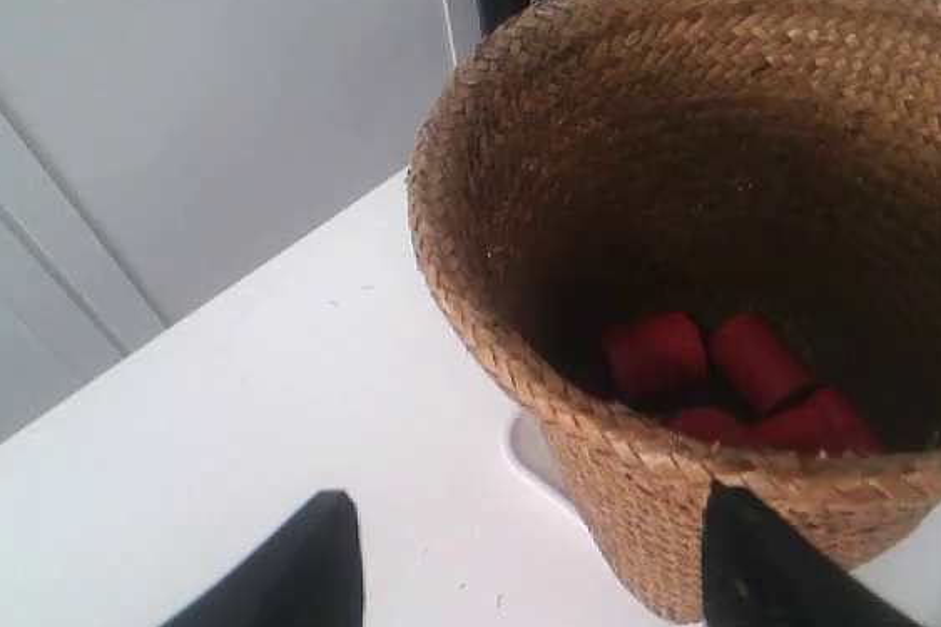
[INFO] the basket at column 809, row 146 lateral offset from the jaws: 141 millimetres to the right
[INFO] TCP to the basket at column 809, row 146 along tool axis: 312 millimetres
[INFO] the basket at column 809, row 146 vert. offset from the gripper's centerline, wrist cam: 13 millimetres up
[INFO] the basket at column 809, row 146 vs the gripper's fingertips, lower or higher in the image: higher
